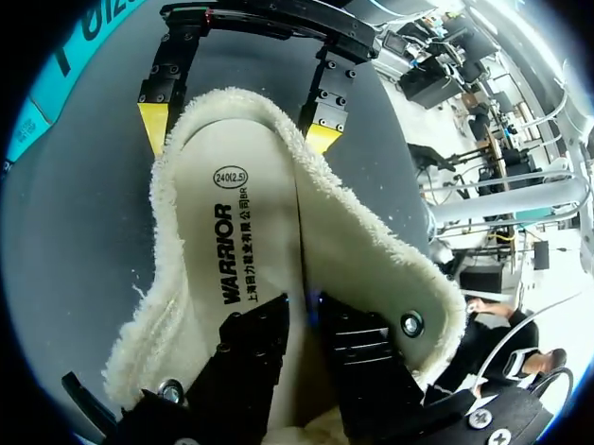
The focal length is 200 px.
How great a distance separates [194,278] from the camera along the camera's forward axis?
0.279ft

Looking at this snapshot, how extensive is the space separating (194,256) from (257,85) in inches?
5.59

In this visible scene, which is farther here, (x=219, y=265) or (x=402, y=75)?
(x=402, y=75)

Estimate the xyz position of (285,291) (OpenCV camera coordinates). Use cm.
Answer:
(-0.6, 3.6, 10.0)

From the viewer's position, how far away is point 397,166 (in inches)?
7.60

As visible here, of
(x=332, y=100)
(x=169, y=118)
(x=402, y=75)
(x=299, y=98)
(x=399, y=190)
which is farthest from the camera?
(x=402, y=75)

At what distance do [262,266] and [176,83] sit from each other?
108 mm

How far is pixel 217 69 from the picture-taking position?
0.407 ft

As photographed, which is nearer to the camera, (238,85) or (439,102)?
(238,85)

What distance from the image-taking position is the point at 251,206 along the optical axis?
97mm

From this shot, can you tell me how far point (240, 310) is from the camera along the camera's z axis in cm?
9.3

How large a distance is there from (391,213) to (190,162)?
0.171 m

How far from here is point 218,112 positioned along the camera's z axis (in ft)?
0.297

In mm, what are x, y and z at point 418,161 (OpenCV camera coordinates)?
(586, -303, 810)

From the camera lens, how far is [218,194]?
92 millimetres

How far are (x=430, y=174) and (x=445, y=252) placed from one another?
445mm

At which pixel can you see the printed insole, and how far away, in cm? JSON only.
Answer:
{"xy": [237, 250], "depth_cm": 9.4}

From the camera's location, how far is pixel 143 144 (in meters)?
0.099
